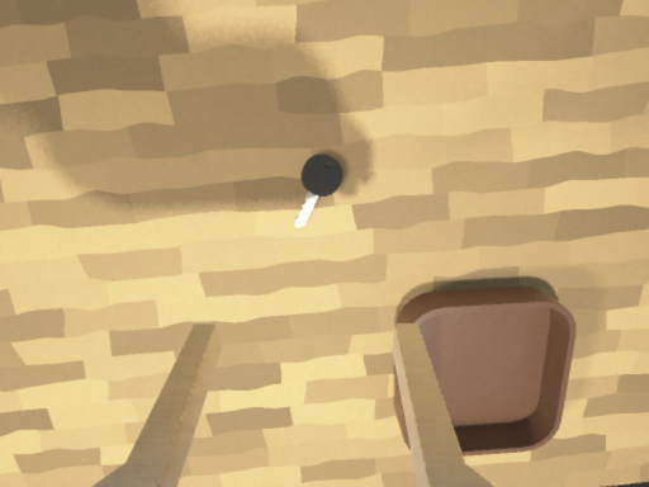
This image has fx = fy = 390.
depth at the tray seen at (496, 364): 0.276 m
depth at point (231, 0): 0.205 m
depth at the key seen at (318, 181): 0.232 m
